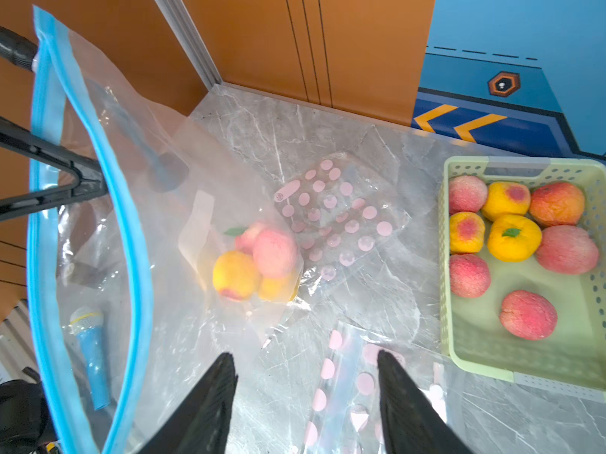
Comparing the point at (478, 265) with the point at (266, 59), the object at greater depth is the point at (266, 59).
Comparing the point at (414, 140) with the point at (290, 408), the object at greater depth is the point at (414, 140).
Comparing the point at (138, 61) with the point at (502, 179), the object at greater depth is the point at (138, 61).
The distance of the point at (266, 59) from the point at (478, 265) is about 631 millimeters.
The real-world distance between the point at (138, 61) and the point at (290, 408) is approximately 777 millimeters.
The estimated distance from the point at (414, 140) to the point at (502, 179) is 184 millimeters.
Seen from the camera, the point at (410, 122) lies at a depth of 577 millimeters.
